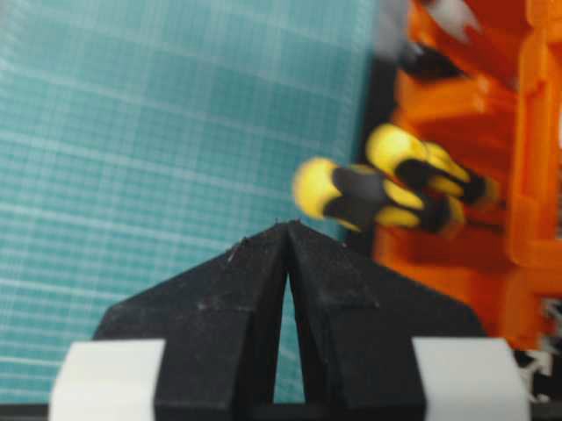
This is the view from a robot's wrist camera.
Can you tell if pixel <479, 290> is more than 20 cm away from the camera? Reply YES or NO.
YES

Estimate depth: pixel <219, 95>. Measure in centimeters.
43.6 cm

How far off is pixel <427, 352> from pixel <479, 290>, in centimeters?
22.3 cm

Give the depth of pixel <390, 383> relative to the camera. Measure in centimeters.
7.8 cm

